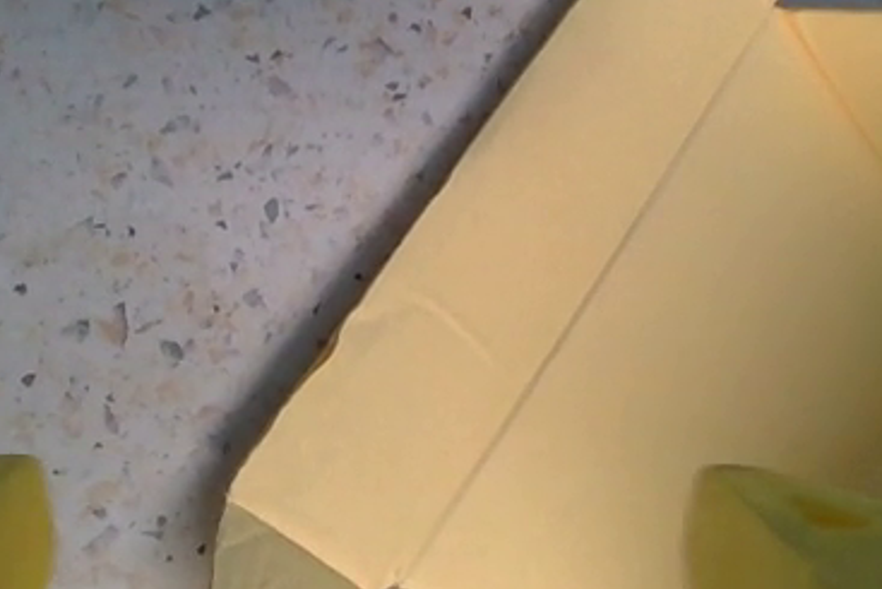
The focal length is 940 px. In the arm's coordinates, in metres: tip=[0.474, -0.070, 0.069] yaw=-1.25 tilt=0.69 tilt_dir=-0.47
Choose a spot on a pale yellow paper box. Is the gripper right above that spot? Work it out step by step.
Pale yellow paper box: pixel (736, 231)
Where the gripper would land: (184, 386)
Offset right in the picture ~ 0.120 m
Offset up in the picture ~ 0.019 m
Picture right, in the arm's axes = (cos(yaw), sin(yaw)) = (cos(-1.25), sin(-1.25)) = (0.315, -0.949)
Picture up, in the arm's axes = (-sin(yaw), cos(yaw)) = (0.949, 0.315)
Move = offset right * picture right + offset up * picture up = 0.120 * (0.315, -0.949) + 0.019 * (0.949, 0.315) = (0.056, -0.108) m
Goal = tip + move = (0.474, -0.070) + (0.056, -0.108) = (0.530, -0.178) m
Distance to move = sqrt(0.056**2 + (-0.108)**2) = 0.122 m
Lined up (within 0.02 m)? 0.122 >= 0.02, so no
